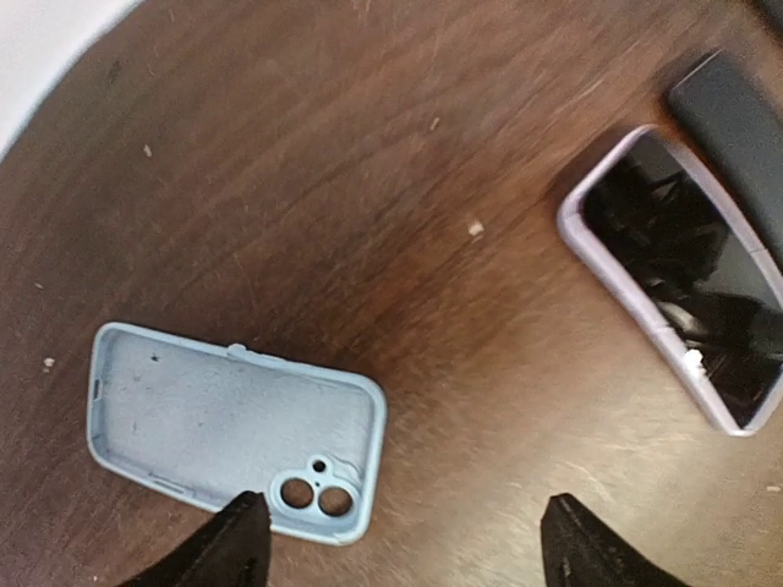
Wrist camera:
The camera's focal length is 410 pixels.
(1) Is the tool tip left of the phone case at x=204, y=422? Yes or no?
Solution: No
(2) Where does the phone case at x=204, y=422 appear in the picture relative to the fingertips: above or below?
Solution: Above
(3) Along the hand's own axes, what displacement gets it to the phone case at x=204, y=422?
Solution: 0.093 m left / 0.033 m down / 0.070 m forward
